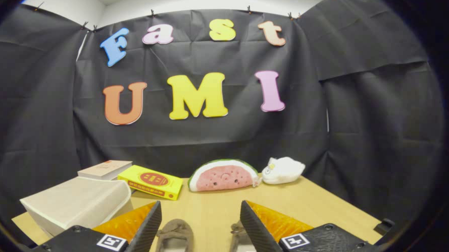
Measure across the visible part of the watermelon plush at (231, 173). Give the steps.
Physical span ≈ 27.8 cm
Edge pixels: (190, 178), (256, 171)
Span in the image = sqrt((256 - 190)^2 + (178 - 171)^2) = 66 px
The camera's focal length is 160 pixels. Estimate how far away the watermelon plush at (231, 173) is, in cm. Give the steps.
Depth = focal length * physical span / span in the image = 160 * 27.8 / 66 = 67.4 cm
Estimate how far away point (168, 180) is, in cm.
65.4
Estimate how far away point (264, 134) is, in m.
0.958
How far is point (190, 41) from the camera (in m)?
0.998
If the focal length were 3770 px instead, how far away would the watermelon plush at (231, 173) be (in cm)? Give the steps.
Depth = focal length * physical span / span in the image = 3770 * 27.8 / 66 = 1588.0 cm
